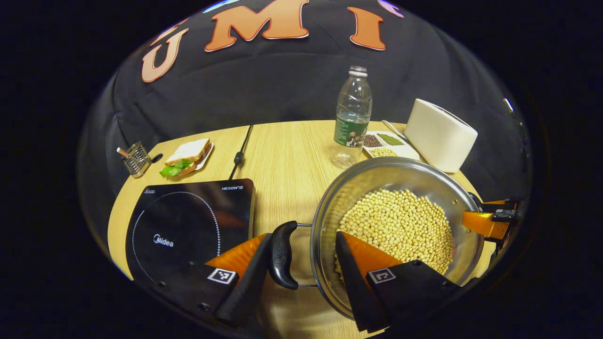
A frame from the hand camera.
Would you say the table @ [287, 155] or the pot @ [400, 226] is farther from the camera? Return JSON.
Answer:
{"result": "table"}
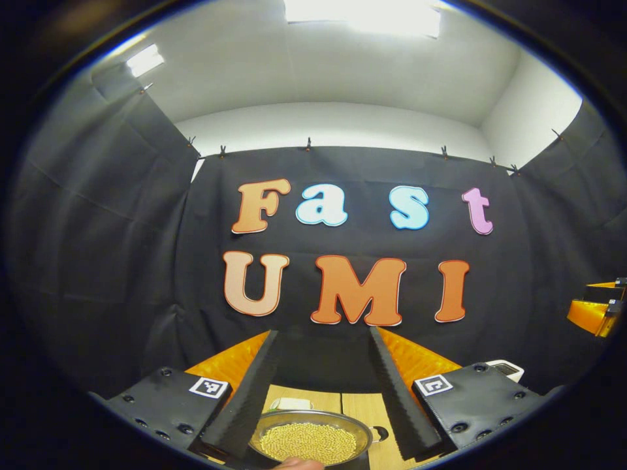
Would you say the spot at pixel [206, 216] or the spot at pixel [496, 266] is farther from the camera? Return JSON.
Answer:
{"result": "spot at pixel [206, 216]"}
